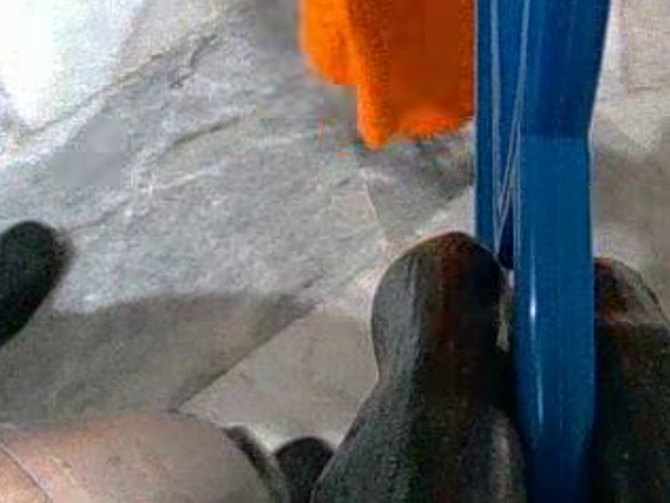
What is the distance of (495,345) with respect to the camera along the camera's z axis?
7.2 cm

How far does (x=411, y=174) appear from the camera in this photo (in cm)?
83.7

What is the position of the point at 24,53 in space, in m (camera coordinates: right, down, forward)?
(-0.297, -0.191, 0.889)

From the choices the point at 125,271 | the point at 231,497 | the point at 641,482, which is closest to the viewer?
the point at 641,482

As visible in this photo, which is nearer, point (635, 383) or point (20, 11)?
point (635, 383)

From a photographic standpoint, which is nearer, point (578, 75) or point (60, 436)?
point (578, 75)

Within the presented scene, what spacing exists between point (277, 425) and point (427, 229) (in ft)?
0.76

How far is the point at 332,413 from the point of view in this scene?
77.9 centimetres

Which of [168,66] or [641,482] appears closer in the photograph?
[641,482]

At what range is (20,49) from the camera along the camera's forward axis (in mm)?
890

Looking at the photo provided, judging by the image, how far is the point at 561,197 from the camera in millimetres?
70

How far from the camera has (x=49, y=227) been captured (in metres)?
0.83

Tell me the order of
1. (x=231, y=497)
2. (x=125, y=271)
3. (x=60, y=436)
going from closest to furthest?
(x=60, y=436)
(x=231, y=497)
(x=125, y=271)

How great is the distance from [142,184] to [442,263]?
0.79m

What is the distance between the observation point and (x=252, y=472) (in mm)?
401

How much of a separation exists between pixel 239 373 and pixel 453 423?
0.74 meters

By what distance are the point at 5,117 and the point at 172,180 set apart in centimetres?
17.1

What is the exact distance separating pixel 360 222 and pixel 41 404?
0.33 metres

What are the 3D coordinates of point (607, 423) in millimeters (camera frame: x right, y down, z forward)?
(21, 13, 63)

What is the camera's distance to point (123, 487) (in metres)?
0.28

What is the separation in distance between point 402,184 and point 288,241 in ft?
0.40

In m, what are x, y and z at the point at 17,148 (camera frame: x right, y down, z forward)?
(-0.295, -0.096, 0.862)

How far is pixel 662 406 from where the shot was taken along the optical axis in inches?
2.43
